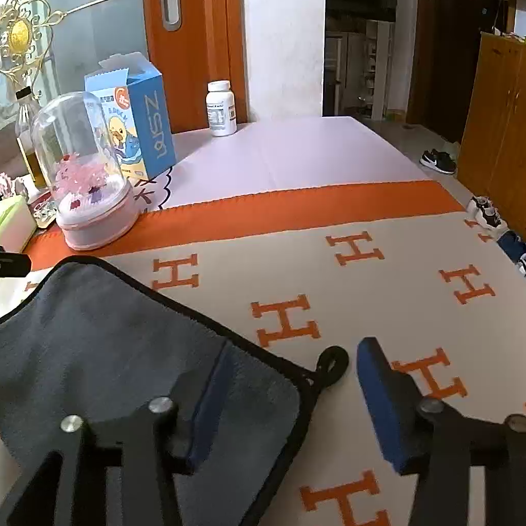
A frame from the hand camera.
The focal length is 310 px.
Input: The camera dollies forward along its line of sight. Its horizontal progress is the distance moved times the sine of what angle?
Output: 47°.
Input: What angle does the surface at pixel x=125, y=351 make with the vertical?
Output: 87°.
